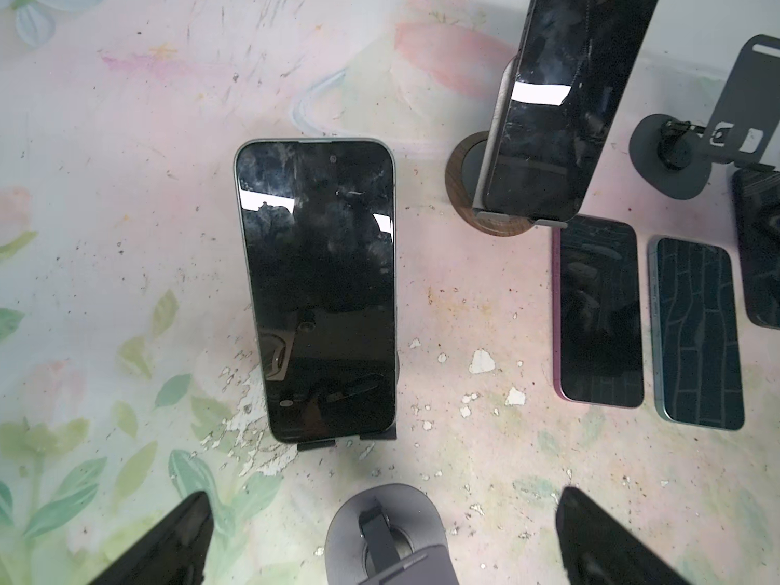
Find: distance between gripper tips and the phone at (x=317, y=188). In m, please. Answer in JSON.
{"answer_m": 0.121}

